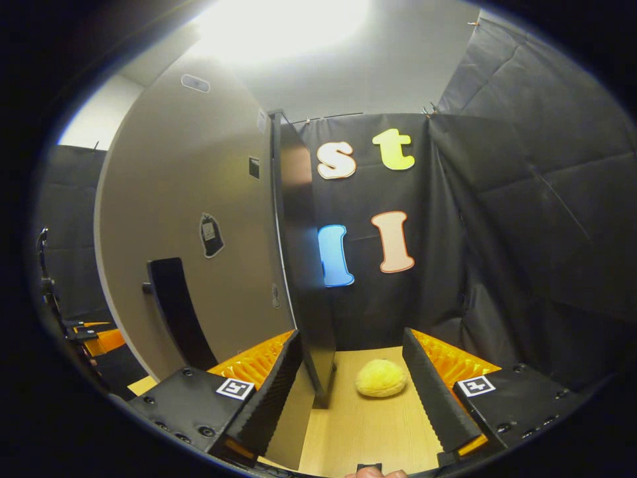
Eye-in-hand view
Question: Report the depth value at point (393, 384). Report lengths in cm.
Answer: 45.1 cm

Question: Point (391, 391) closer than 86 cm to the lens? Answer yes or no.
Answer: yes

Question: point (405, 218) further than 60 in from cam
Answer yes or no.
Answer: no

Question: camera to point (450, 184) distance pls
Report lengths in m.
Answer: 0.900 m

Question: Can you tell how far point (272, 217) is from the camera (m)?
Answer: 0.388 m

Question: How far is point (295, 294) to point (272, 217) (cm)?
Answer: 17.1 cm

